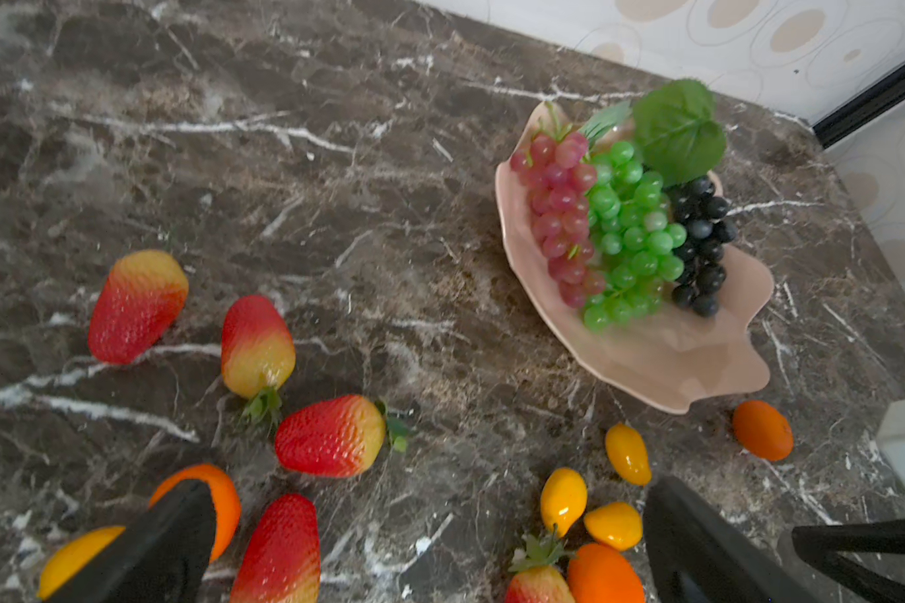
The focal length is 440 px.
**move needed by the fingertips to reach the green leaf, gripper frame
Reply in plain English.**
The three-part move needed to put the fingertips on the green leaf is 20.7 cm to the right, 1.2 cm up and 29.5 cm forward.

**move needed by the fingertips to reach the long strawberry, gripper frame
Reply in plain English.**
The three-part move needed to put the fingertips on the long strawberry is 6.9 cm to the left, 13.0 cm down and 6.8 cm forward.

